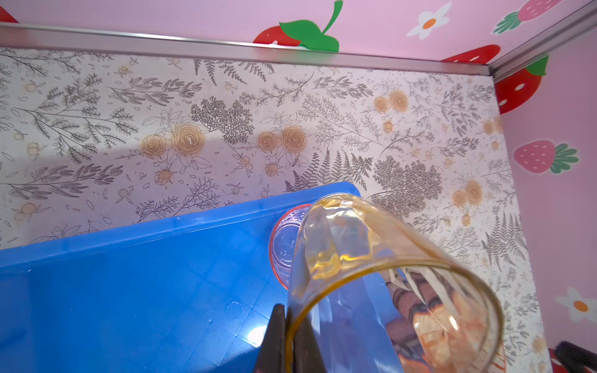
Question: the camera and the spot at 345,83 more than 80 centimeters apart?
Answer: nope

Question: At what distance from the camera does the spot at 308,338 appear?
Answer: 7.1 centimeters

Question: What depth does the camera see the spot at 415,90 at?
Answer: 39.2 centimeters

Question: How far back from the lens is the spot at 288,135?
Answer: 31.7 centimeters

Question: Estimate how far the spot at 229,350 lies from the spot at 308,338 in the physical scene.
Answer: 24.7 centimeters

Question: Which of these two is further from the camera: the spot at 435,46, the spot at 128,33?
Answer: the spot at 435,46

